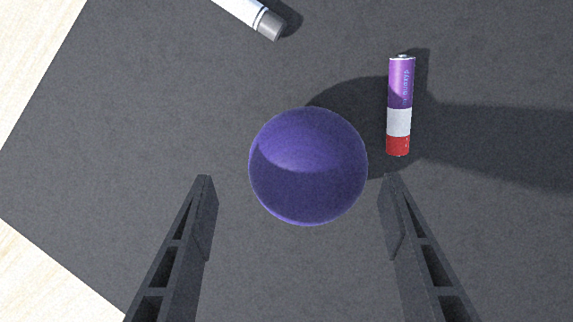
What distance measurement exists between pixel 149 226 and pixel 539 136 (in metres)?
0.219

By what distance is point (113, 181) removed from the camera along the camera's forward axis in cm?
20.0

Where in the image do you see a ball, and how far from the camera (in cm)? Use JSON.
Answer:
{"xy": [308, 165], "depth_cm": 11.9}

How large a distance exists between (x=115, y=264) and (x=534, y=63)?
26.9 cm

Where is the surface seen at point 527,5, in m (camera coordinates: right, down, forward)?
(0.096, -0.062, 0.129)

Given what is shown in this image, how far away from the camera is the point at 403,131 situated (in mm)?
147

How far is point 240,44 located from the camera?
0.505 ft

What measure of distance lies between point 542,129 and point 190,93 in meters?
0.167

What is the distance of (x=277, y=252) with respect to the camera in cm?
20.1

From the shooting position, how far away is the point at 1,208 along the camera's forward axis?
227 millimetres

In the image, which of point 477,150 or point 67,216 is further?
point 67,216

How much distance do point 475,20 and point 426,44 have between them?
20mm

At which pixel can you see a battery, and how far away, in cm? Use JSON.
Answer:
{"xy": [399, 104], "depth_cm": 14.3}

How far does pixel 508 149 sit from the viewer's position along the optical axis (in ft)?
0.503

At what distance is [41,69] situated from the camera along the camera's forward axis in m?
0.180

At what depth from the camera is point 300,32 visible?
147 mm

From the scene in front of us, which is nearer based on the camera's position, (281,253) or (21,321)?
(281,253)

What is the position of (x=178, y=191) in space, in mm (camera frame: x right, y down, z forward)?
(-64, 18, 195)

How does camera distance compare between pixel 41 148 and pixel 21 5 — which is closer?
pixel 21 5
